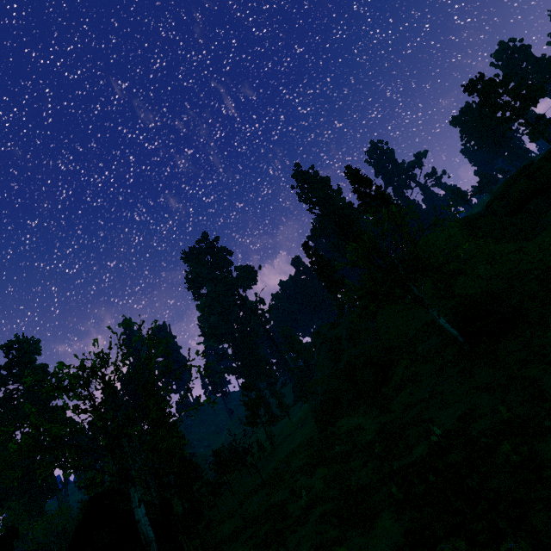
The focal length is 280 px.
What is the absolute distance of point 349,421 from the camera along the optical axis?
26.5 metres

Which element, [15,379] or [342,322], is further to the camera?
[15,379]

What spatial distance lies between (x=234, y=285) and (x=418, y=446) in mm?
69629

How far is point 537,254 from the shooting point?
22141 mm

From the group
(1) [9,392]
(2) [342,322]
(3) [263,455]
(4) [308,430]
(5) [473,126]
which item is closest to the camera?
(4) [308,430]

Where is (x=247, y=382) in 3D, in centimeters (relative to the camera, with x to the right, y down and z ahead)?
(-501, 1917, 4928)

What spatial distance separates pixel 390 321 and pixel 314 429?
16.9 meters

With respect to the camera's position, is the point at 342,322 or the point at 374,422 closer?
the point at 374,422

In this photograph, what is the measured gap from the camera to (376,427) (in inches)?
709

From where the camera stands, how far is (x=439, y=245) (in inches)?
1237

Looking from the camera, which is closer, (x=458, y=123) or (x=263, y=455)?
(x=263, y=455)

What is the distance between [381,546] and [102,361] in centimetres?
2155

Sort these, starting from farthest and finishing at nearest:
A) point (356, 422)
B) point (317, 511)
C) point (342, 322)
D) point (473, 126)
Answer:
point (473, 126) → point (342, 322) → point (356, 422) → point (317, 511)

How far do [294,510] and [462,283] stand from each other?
24221 millimetres

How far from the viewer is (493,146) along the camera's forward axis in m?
74.9

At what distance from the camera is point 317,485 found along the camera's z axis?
15.4m

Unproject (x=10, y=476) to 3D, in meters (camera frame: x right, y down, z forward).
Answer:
(-54.65, 41.50, 56.88)

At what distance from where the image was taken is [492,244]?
27.0 meters

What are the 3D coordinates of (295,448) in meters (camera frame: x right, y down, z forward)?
(2.40, 20.58, 32.69)

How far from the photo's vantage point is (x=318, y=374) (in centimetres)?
4294

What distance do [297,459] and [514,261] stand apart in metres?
26.9

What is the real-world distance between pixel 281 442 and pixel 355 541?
4014cm

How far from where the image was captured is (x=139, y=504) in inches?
689
